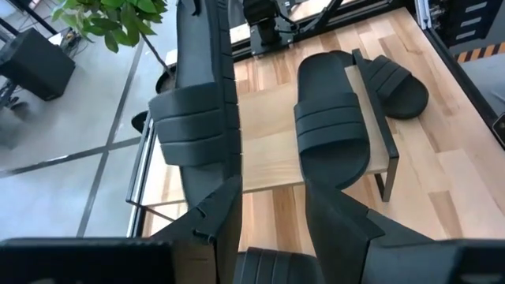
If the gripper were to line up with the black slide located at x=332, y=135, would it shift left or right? right
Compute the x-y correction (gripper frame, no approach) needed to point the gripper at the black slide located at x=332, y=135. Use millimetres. right 90 mm, down 46 mm
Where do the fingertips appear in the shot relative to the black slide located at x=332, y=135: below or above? below
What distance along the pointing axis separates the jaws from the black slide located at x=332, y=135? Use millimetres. 216 mm
